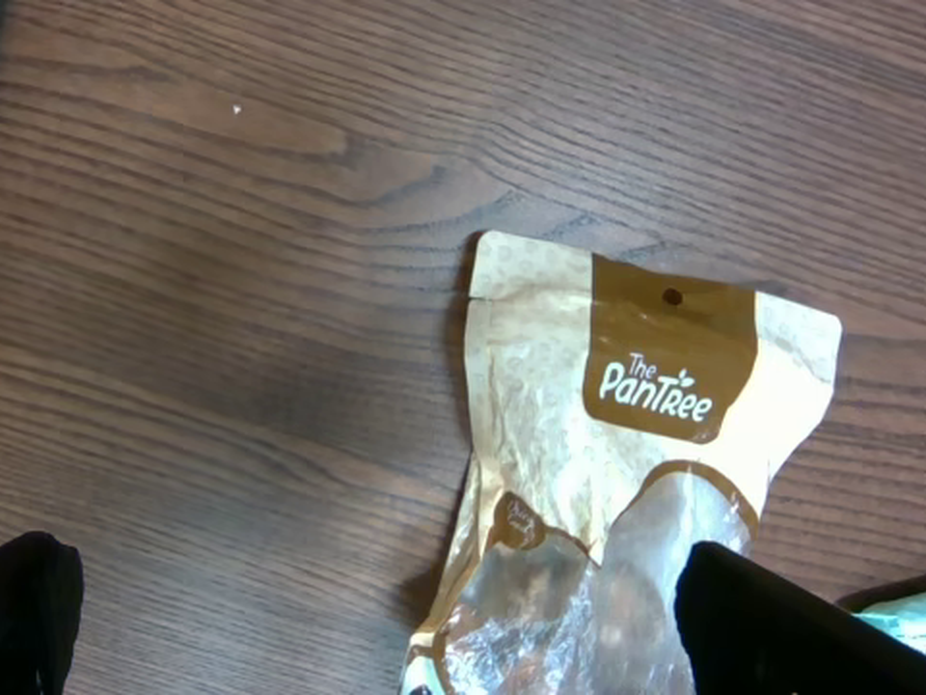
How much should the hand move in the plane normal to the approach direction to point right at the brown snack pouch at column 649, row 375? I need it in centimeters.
10.1 centimeters to the right / 3.6 centimeters down
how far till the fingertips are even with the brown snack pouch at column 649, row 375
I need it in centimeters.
13.0 centimeters
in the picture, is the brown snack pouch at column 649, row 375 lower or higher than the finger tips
higher
